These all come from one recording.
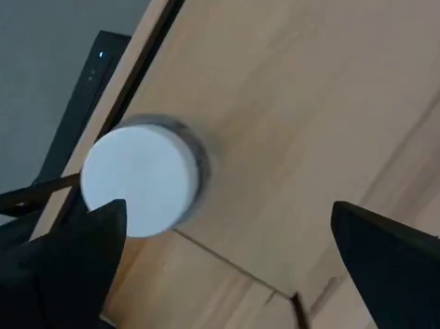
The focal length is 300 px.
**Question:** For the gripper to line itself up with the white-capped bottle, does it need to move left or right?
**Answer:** left

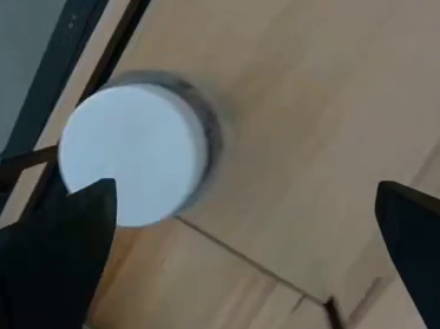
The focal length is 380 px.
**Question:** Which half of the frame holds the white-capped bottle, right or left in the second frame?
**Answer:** left

